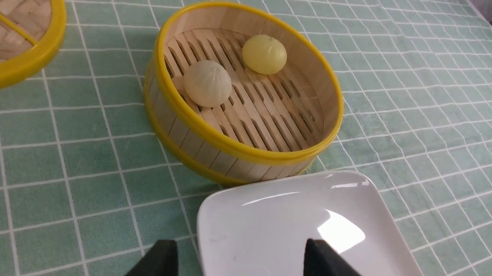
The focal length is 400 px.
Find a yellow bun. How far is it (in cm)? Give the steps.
Pixel: (264, 53)
Edges: (244, 44), (284, 64)
Apparent size = sqrt((284 - 244)**2 + (64 - 44)**2) = 45 px
Actual size ~ 5.4 cm
Depth = focal length * actual size / apparent size = 400 * 5.4 / 45 = 48.0 cm
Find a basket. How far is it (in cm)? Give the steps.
Pixel: (240, 130)
Edges: (156, 40), (320, 151)
Apparent size = sqrt((320 - 156)**2 + (151 - 40)**2) = 198 px
Actual size ~ 20.3 cm
Depth = focal length * actual size / apparent size = 400 * 20.3 / 198 = 41.0 cm
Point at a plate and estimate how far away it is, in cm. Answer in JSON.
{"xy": [260, 218], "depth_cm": 41.1}
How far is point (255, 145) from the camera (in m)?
0.439
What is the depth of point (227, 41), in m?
0.511
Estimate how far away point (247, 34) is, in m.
0.523
